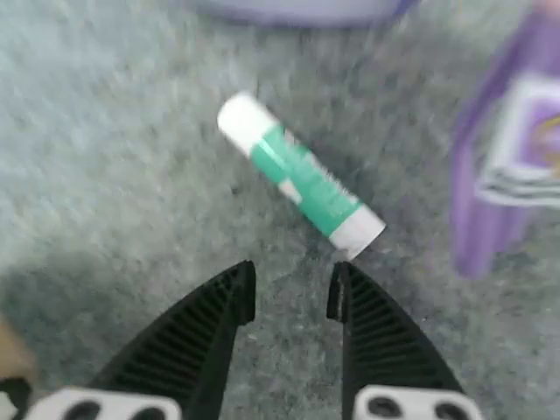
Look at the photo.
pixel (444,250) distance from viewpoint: 0.168 m
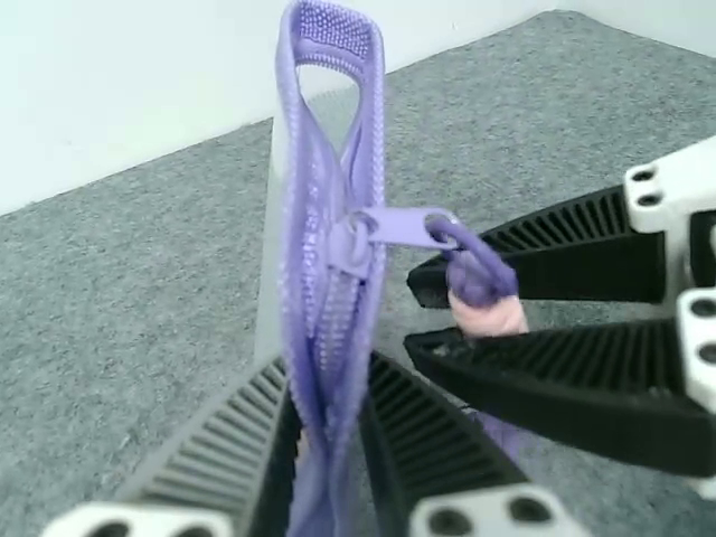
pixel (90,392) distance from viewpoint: 0.312 m
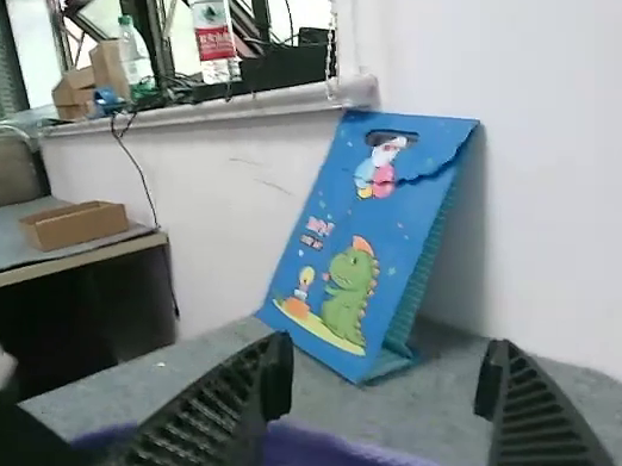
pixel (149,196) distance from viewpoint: 1.266 m
